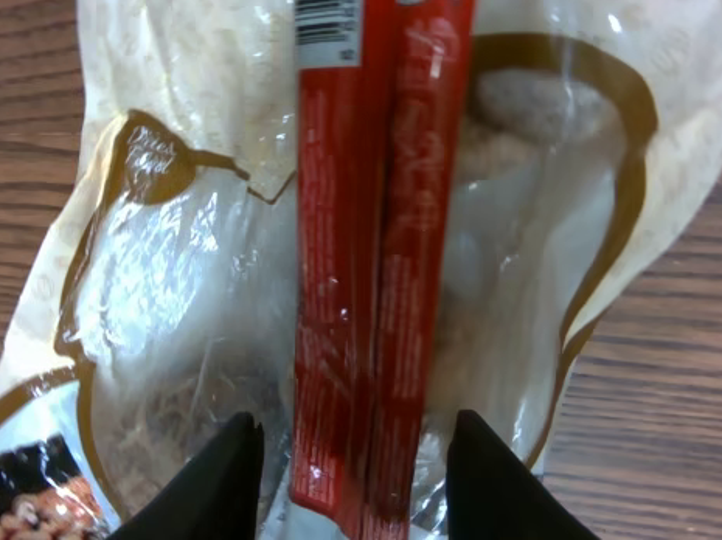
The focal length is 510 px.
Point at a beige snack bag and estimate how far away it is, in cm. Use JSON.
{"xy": [629, 72], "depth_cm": 10.2}
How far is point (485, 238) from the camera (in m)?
0.114
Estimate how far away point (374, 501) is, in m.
0.100
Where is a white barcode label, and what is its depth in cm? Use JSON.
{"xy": [336, 38], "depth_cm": 8.2}
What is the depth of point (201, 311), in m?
0.124
